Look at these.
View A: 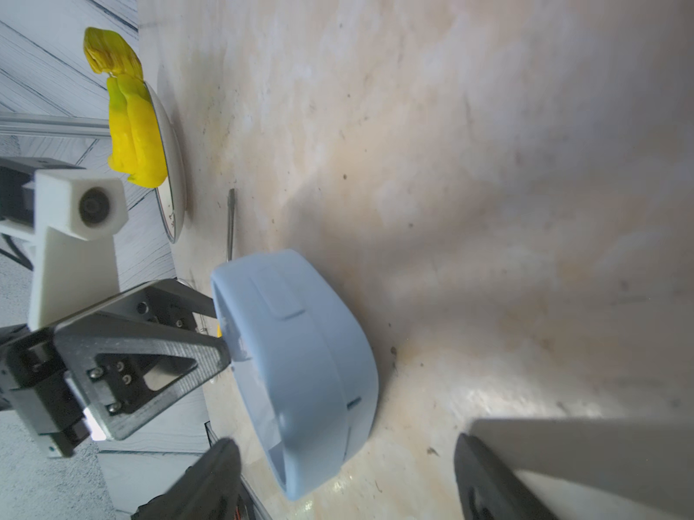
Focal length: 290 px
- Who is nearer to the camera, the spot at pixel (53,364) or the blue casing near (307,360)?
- The blue casing near (307,360)
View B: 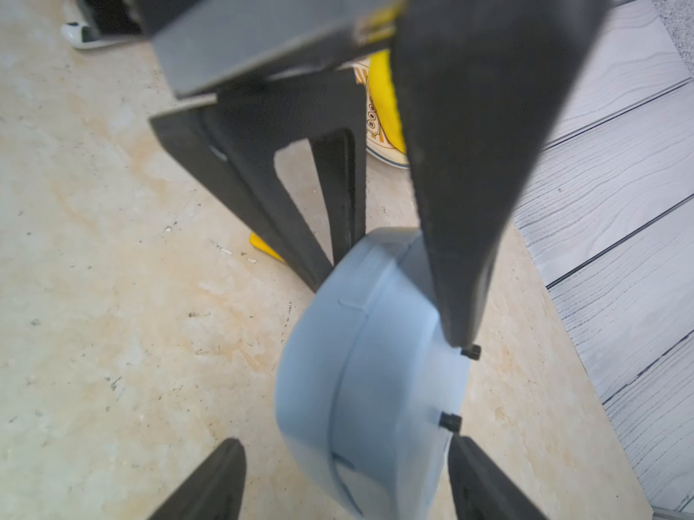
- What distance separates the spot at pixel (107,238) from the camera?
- 19.8 centimetres
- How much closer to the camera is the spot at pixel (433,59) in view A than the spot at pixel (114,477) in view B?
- 8.1 centimetres
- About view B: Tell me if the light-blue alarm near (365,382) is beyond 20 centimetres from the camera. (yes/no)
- No
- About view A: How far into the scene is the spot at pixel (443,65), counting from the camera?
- 7.9 centimetres
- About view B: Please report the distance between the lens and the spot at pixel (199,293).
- 21.7 centimetres
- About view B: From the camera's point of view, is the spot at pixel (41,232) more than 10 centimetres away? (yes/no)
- Yes
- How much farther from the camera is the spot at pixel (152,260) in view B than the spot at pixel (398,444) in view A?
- 8.8 centimetres
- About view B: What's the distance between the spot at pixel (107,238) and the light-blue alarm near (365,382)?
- 21.2 centimetres
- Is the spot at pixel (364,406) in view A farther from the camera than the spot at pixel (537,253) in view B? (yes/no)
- No
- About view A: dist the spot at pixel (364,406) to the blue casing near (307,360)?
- 3.0 centimetres
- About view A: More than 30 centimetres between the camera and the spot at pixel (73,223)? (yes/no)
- No
